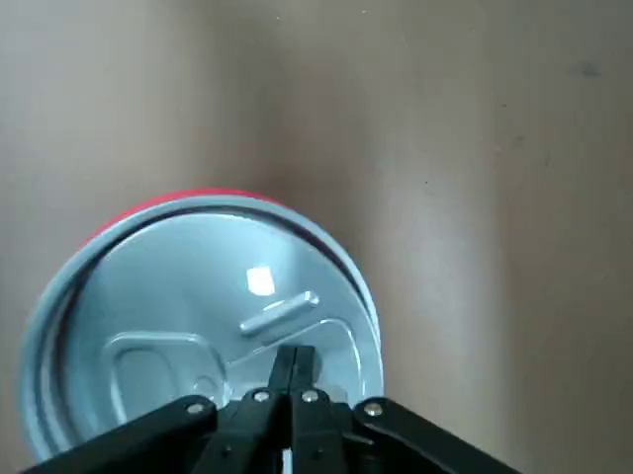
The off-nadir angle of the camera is 18°.
